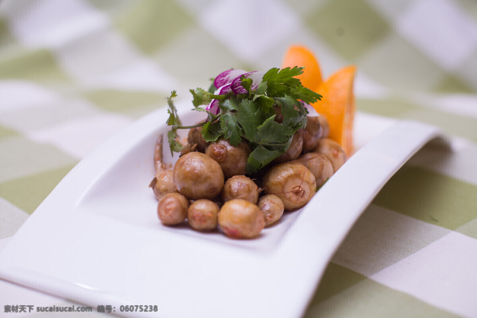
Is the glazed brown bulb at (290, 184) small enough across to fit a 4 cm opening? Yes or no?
Yes
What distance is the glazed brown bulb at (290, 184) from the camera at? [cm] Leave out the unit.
32
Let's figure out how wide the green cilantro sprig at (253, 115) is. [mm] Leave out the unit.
49
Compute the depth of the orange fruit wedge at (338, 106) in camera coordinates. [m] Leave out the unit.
0.40
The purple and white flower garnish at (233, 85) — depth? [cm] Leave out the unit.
33
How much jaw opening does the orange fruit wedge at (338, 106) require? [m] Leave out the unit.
0.03
